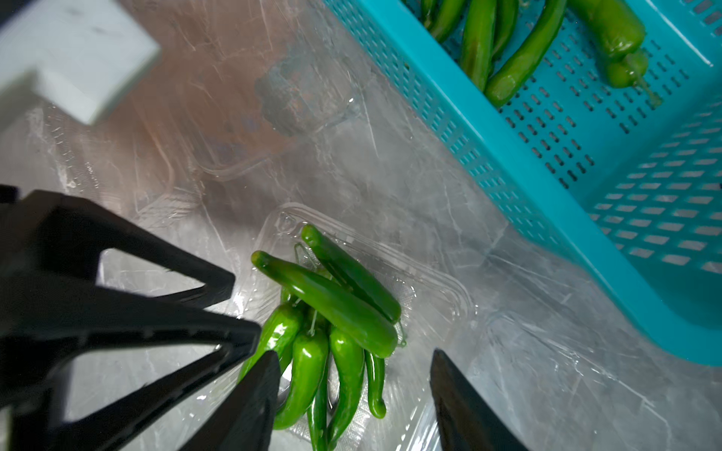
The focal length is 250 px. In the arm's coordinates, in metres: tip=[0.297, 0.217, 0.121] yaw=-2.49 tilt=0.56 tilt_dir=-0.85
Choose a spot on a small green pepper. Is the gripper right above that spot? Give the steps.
Small green pepper: pixel (349, 314)
Going straight down, the gripper lands at: (359, 322)
Error right in the image ≈ -0.006 m
Error up in the image ≈ 0.004 m
Image right, in the arm's axes = (cos(yaw), sin(yaw)) = (cos(-2.49), sin(-2.49)) = (-0.795, -0.606)
Image up, in the arm's axes = (-sin(yaw), cos(yaw)) = (0.606, -0.795)
Move = error right × image right + error up × image up = -0.006 × (-0.795, -0.606) + 0.004 × (0.606, -0.795) = (0.007, 0.000) m
Target = tip + move = (0.297, 0.217) + (0.007, 0.000) = (0.304, 0.217) m
Distance to move = √(0.007² + 0.000²) = 0.007 m
Lined up (within 0.02 m)? 0.007 < 0.02, so yes
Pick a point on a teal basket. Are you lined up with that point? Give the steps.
Teal basket: pixel (600, 171)
Going straight down, the gripper lands at: (359, 322)
Error right in the image ≈ 0.185 m
Error up in the image ≈ 0.096 m
Image right, in the arm's axes = (cos(yaw), sin(yaw)) = (cos(-2.49), sin(-2.49)) = (-0.795, -0.606)
Image up, in the arm's axes = (-sin(yaw), cos(yaw)) = (0.606, -0.795)
Move = error right × image right + error up × image up = 0.185 × (-0.795, -0.606) + 0.096 × (0.606, -0.795) = (-0.089, -0.188) m
Target = tip + move = (0.297, 0.217) + (-0.089, -0.188) = (0.208, 0.029) m
Distance to move = √((-0.089)² + (-0.188)²) = 0.208 m
Lined up (within 0.02 m)? 0.208 ≥ 0.02, so no
